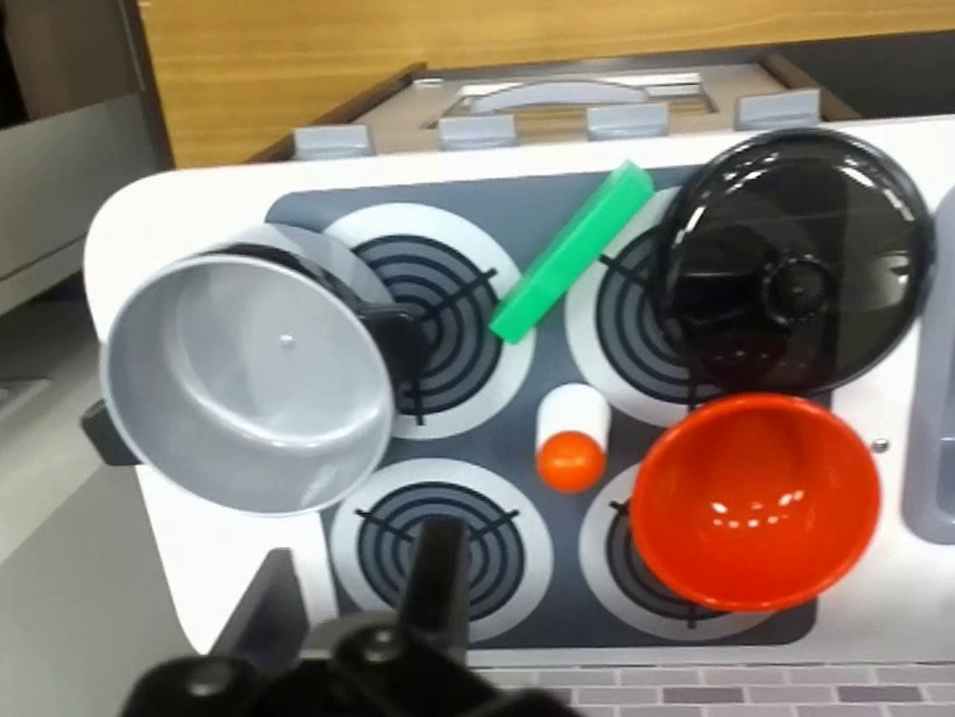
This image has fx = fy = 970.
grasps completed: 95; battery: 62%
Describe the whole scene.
A toy stove with four burners is seen from above, with a pot on the left and a dark round lid and a bowl on the right. A long thin block and a small cylinder with a rounded end lie between them. The gripper's dark fingers reach in from the bottom of the photo.
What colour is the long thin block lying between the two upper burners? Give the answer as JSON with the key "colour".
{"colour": "green"}
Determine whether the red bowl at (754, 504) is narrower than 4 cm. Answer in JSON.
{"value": false}
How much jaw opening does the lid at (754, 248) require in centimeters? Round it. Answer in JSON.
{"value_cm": 12}
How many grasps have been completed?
95 grasps have been completed.
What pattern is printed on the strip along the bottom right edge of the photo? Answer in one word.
Brick
